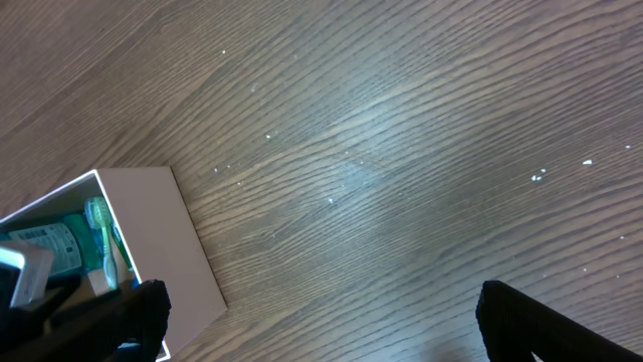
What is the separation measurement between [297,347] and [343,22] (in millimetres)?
357

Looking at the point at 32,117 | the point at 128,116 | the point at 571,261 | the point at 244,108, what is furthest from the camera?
the point at 32,117

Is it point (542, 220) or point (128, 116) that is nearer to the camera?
point (542, 220)

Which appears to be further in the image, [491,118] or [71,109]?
[71,109]

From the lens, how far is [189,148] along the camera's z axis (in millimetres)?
387

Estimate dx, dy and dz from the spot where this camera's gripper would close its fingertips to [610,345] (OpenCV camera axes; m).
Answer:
(0.053, -0.005, -0.036)

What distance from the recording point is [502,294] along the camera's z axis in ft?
0.270

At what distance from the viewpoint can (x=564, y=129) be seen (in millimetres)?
292

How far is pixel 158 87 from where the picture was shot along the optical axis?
393 mm

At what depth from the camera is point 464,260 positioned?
319 millimetres

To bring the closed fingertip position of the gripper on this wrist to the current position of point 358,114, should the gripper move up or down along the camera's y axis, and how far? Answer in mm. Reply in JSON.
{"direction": "up", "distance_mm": 102}

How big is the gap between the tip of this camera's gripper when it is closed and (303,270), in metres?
0.275

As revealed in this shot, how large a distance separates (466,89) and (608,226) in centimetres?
17.4

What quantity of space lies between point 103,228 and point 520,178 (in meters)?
0.446

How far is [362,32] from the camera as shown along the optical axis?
33.0cm

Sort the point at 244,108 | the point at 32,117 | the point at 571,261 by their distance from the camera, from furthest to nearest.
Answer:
the point at 32,117 > the point at 244,108 > the point at 571,261

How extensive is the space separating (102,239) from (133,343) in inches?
15.96

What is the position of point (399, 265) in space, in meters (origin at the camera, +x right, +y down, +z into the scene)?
(0.083, 0.089, 0.335)

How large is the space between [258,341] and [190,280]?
0.111 metres

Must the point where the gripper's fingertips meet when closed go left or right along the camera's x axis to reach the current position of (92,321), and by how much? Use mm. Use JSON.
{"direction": "left", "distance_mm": 47}

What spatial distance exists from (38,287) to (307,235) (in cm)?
23.9

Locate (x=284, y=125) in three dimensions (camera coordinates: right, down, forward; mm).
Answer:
(-37, -59, 356)

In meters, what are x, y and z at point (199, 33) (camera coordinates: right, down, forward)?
(-0.138, -0.169, 0.375)

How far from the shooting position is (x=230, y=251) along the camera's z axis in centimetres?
38.2

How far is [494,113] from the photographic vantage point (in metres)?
0.305

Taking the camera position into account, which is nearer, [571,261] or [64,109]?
[571,261]

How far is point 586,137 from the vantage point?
28.8cm
